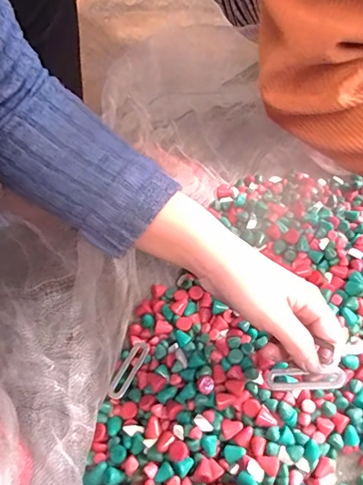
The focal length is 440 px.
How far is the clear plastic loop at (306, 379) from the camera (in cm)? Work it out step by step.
Edges: (266, 380), (346, 377)
Actual size ≈ 5.7 cm
Size in pixels = √((346 - 266)² + (380 - 377)²) = 80 px
Distance = focal length · actual size / size in pixels = 440 · 5.7 / 80 = 31.4 cm
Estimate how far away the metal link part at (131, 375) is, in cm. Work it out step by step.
Edges: (145, 342), (111, 399)
Actual size ≈ 6.1 cm
Size in pixels = √((145 - 111)² + (399 - 342)²) = 66 px
Distance = focal length · actual size / size in pixels = 440 · 6.1 / 66 = 40.7 cm
